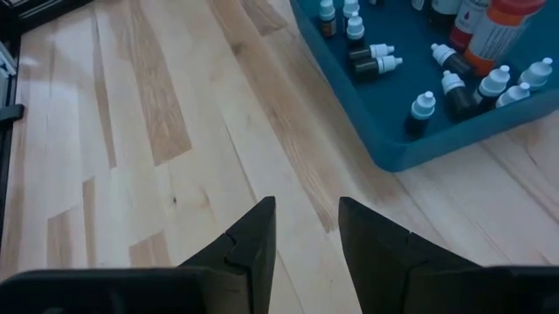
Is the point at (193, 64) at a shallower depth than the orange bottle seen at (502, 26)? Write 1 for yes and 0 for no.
0

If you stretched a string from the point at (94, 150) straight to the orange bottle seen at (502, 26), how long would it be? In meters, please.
That's roughly 0.434 meters.

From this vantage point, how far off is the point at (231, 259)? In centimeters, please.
The camera is 6.1 centimeters from the point at (231, 259).

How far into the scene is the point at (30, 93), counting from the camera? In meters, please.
0.419 meters from the camera.

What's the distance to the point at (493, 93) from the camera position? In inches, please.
The depth is 9.4 inches.

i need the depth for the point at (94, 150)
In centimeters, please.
I'd estimate 34.1 centimeters.

